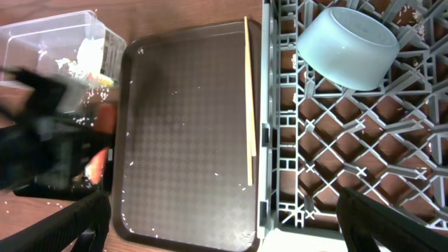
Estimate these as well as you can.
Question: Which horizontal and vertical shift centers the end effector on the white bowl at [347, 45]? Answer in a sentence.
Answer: The end effector points straight at the white bowl at [347, 45] after shifting 0.133 m to the right and 0.048 m up.

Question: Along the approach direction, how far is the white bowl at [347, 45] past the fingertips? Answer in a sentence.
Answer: Projected onto the approach axis, the distance from the fingertips to the white bowl at [347, 45] comes to 0.183 m.

